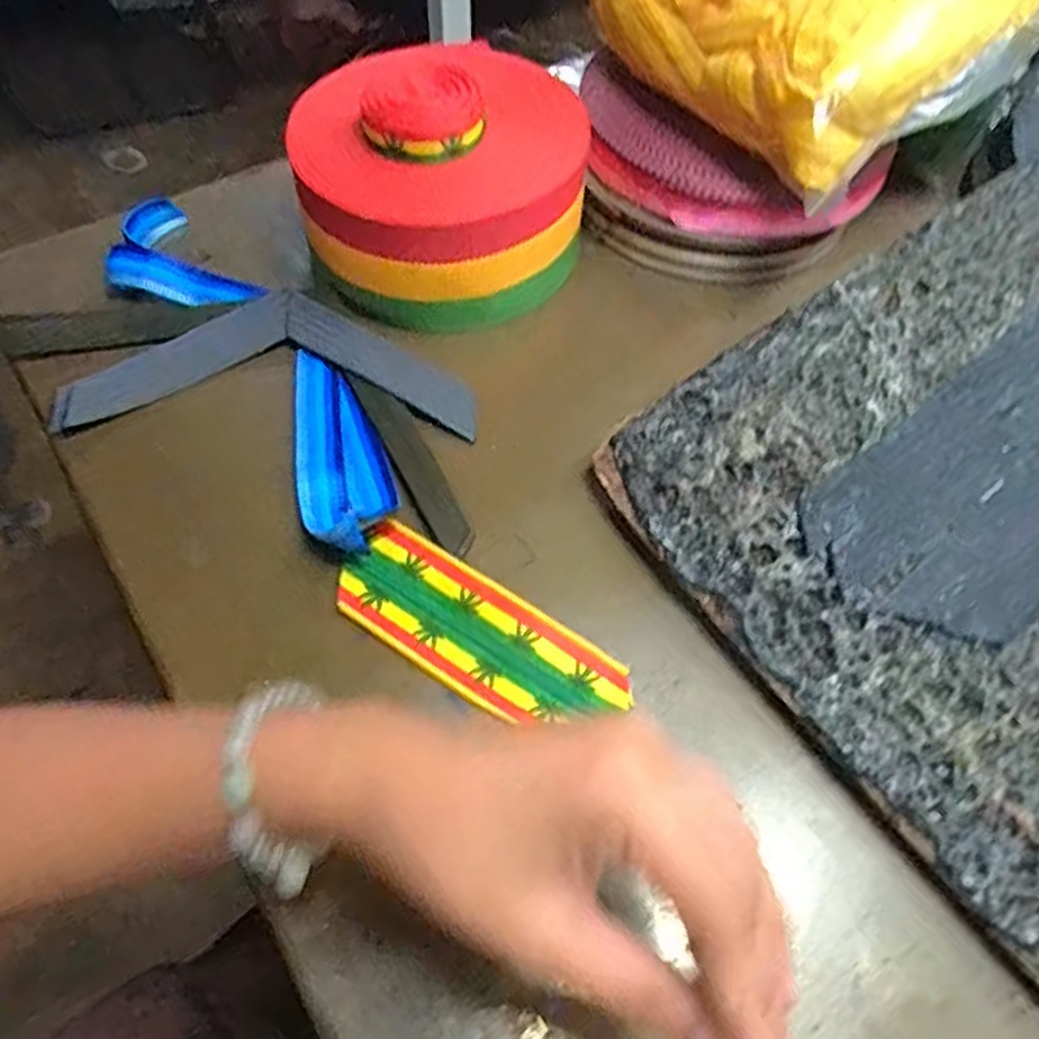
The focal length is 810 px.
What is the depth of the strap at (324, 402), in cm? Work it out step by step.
Edges: (129, 212), (379, 521)
Real span ≈ 22.4 cm
Apparent span = sqrt((379 - 129)^2 + (521 - 212)^2) = 397 px
Distance from the camera = focal length * real span / apparent span = 810 * 22.4 / 397 = 45.7 cm
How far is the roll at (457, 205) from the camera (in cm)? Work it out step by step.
Edges: (285, 150), (590, 150)
Real span ≈ 18.0 cm
Apparent span = 590 - 285 = 305 px
Distance from the camera = focal length * real span / apparent span = 810 * 18.0 / 305 = 47.8 cm
